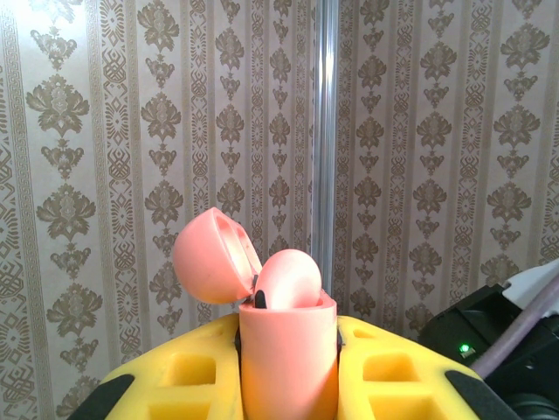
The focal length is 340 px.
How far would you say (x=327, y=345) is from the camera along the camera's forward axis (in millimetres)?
68

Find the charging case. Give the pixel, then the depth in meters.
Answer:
(288,367), 0.065 meters

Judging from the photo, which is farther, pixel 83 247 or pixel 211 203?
pixel 211 203

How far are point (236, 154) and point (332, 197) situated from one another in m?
0.302

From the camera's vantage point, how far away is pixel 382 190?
0.776 m

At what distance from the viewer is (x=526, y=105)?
588mm

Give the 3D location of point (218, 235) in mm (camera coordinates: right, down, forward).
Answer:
(-15, 6, 80)

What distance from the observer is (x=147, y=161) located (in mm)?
522

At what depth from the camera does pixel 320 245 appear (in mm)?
875

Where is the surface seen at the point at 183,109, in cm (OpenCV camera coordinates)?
(-16.3, -16.6, 56.1)

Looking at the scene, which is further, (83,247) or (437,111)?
(437,111)

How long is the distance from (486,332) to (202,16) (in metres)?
0.603

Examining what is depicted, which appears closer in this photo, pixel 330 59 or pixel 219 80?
pixel 219 80

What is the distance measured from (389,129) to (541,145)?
27.7 centimetres

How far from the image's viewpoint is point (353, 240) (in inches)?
32.97

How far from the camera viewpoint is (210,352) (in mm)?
70

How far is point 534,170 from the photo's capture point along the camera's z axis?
588mm

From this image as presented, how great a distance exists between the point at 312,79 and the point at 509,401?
0.775 metres
